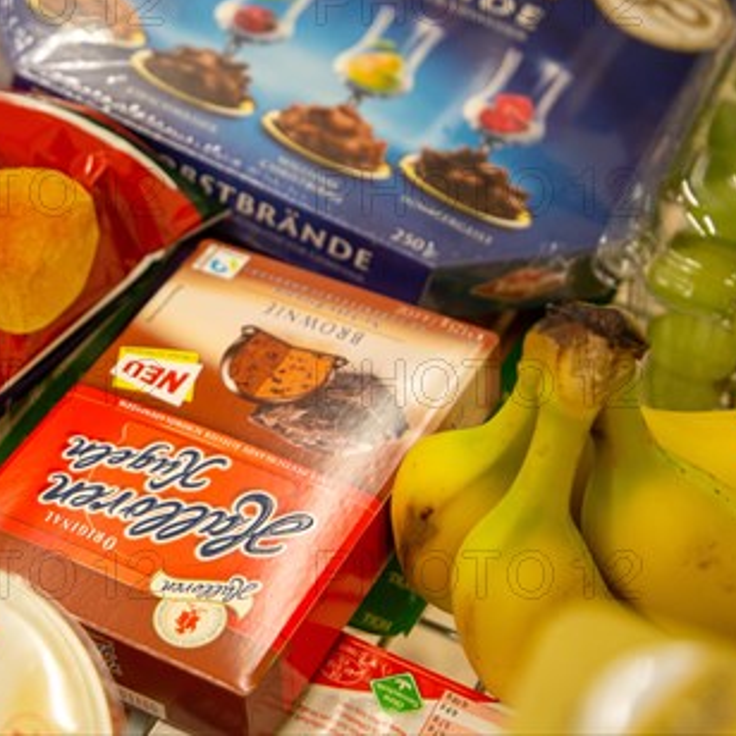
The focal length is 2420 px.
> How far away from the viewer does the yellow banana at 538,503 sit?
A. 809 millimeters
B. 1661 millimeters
A
